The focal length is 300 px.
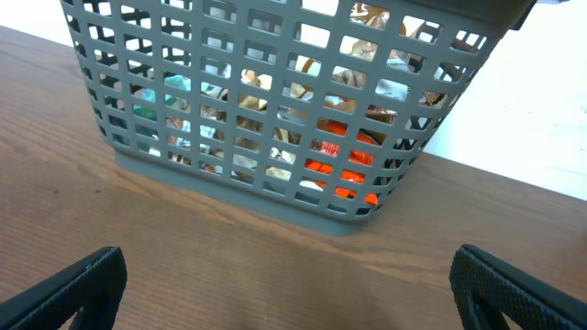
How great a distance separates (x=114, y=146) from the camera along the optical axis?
341mm

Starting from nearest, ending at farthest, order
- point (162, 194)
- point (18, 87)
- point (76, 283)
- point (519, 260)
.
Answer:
point (76, 283), point (162, 194), point (519, 260), point (18, 87)

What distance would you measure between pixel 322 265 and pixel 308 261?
15 mm

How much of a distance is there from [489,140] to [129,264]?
0.633 m

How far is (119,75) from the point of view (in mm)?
280

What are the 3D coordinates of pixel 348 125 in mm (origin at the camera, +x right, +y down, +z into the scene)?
(50, -33, 254)

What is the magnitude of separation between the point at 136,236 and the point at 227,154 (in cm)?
12.0

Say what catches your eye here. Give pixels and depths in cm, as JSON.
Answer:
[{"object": "container", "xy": [138, 87], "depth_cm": 30.1}, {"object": "orange packet", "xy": [322, 167], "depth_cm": 29.7}]

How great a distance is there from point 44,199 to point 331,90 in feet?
1.018

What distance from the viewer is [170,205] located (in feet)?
1.103

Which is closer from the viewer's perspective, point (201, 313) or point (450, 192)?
point (201, 313)

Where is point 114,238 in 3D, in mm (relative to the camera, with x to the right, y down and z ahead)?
(-170, 72, 284)

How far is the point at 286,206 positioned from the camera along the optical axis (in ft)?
1.118

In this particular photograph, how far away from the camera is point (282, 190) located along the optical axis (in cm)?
32.8

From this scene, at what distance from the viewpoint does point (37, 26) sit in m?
0.648

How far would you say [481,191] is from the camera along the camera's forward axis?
1.728 feet

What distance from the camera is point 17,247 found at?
25.7 centimetres

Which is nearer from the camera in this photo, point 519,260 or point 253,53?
point 253,53
